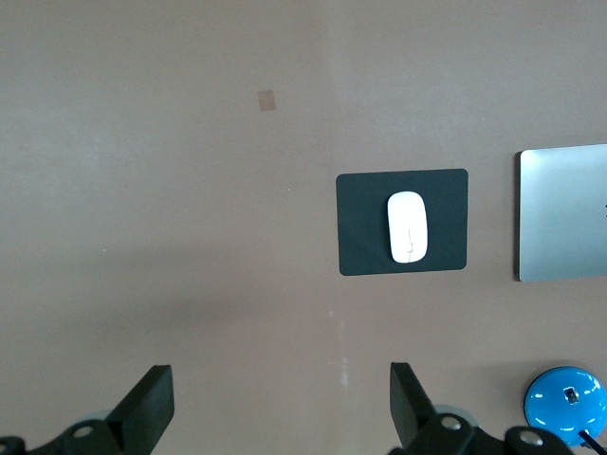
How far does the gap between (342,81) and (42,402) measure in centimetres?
72.5

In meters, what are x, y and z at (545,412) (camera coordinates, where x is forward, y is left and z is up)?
(0.621, -0.408, -0.309)

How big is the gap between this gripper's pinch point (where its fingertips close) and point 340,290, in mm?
442

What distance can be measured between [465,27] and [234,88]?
1.158ft

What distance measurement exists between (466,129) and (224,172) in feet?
1.241

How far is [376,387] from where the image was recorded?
62.8 centimetres

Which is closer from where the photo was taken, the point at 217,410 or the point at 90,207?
the point at 90,207

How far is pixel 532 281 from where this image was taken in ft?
1.973

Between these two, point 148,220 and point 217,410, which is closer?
point 148,220

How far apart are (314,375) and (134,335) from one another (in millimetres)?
308

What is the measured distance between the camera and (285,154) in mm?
564

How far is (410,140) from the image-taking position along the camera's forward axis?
22.23 inches

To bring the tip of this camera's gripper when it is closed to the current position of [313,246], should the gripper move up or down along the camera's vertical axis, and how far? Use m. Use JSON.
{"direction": "up", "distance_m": 0.038}

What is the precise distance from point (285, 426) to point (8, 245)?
54.3 centimetres

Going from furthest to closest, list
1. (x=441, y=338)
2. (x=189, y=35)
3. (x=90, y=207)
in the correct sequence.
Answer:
1. (x=441, y=338)
2. (x=90, y=207)
3. (x=189, y=35)

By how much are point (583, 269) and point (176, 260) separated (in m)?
0.663

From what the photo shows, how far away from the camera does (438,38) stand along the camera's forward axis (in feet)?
1.772

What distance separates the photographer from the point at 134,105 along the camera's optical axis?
21.56 inches

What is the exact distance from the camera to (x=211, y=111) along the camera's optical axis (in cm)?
55.1

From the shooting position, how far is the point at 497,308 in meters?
0.610

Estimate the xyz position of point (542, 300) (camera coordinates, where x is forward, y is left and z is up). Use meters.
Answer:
(0.610, -0.396, -0.116)

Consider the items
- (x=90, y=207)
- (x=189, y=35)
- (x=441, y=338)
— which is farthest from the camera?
(x=441, y=338)

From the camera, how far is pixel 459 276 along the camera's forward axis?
60.1cm

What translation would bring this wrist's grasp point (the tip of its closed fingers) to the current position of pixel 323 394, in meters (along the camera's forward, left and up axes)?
(0.464, -0.040, -0.218)

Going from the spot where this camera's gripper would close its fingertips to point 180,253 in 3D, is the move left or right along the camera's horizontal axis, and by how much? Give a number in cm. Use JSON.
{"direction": "left", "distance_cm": 19.0}

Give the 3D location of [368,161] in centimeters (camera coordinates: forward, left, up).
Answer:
(56.9, -9.6, 10.8)

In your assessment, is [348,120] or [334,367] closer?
[348,120]
